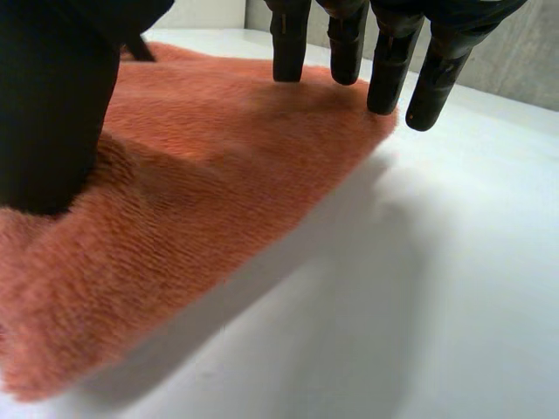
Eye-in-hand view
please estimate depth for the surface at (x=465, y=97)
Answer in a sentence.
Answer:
It's 488 mm away.
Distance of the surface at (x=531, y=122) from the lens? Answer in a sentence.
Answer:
Its depth is about 422 mm.
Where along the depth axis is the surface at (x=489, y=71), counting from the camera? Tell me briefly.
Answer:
520 mm from the camera.
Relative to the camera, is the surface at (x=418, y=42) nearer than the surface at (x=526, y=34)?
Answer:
No
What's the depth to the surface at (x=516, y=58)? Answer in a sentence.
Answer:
The surface at (x=516, y=58) sits about 492 mm away.
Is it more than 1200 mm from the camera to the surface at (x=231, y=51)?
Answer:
No
